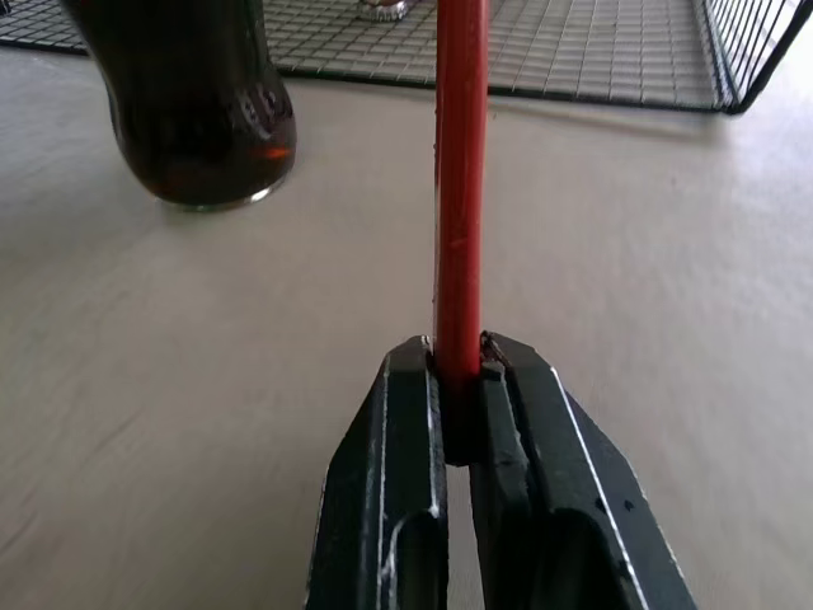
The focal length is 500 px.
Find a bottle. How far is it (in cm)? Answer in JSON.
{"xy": [201, 111], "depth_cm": 16.3}
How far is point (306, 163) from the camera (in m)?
0.194
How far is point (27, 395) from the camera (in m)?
0.124
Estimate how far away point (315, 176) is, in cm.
18.8
